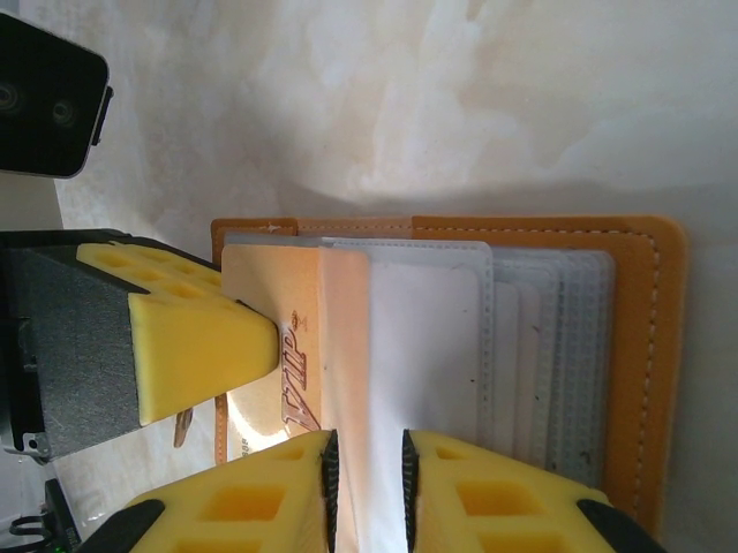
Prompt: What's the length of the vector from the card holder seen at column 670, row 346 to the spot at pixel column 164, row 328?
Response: 110 mm

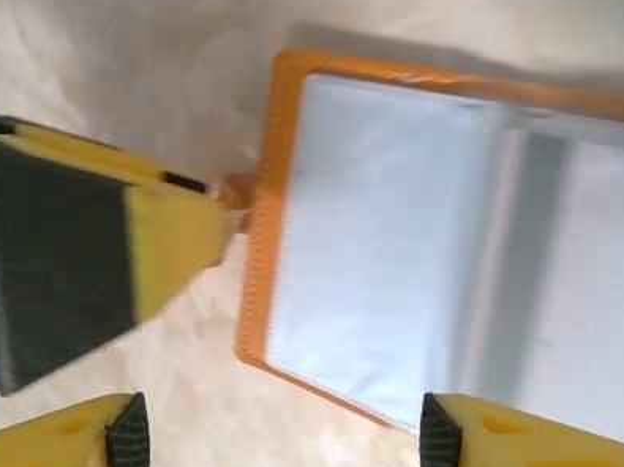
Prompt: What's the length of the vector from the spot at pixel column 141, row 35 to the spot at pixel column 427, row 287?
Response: 144 mm

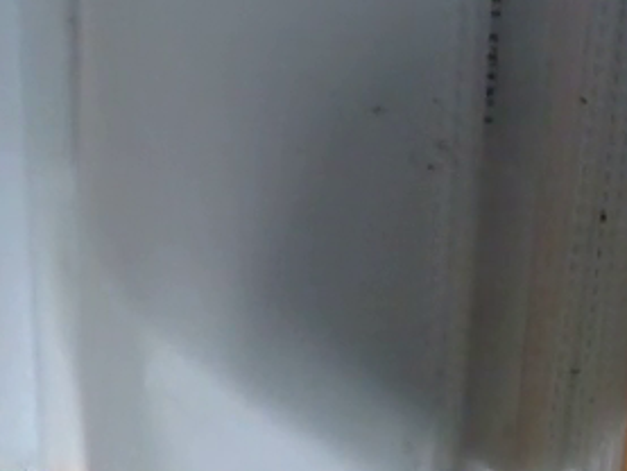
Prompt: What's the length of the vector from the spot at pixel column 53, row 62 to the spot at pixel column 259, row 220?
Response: 40 mm

